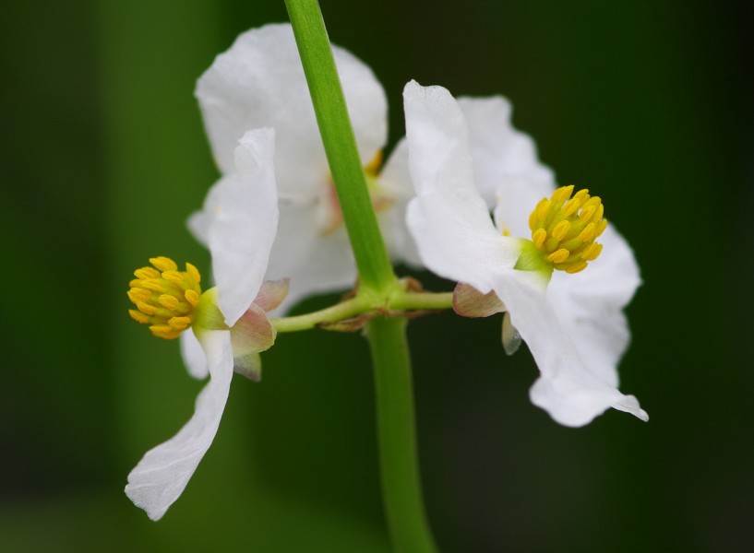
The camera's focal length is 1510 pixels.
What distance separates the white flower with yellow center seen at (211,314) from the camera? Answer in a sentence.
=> Relative to the camera, the white flower with yellow center seen at (211,314) sits at a depth of 99 mm.
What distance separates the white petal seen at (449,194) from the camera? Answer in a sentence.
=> Relative to the camera, the white petal seen at (449,194) sits at a depth of 95 mm.
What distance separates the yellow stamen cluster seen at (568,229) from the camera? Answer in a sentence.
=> Relative to the camera, the yellow stamen cluster seen at (568,229) sits at a depth of 100 mm.
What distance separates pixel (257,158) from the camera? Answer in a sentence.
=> Relative to the camera, pixel (257,158) sits at a depth of 91 mm.
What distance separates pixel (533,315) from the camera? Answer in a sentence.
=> Relative to the camera, pixel (533,315) sits at a depth of 90 mm.
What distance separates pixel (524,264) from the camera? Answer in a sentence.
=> Relative to the camera, pixel (524,264) sits at a depth of 100 mm.
